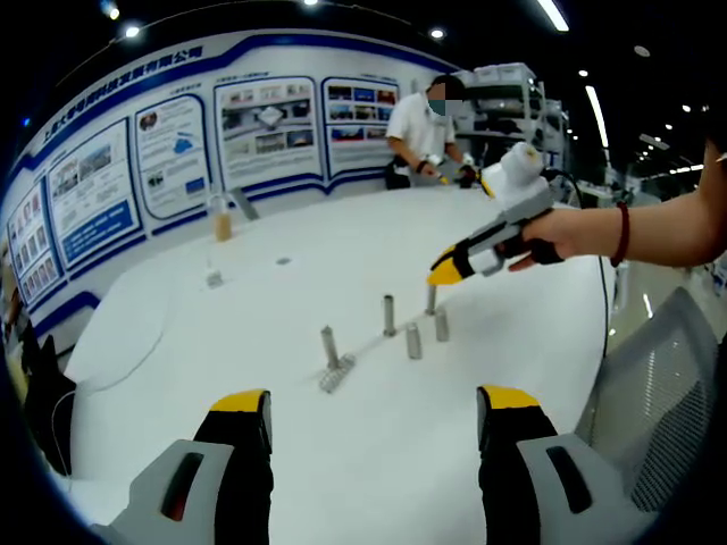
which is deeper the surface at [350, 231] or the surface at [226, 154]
The surface at [226, 154]
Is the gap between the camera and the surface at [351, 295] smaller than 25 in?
Yes
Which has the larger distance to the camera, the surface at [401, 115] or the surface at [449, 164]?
The surface at [449, 164]
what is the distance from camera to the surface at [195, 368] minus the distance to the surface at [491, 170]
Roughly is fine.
2 in
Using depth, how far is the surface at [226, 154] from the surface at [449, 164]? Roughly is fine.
71 in
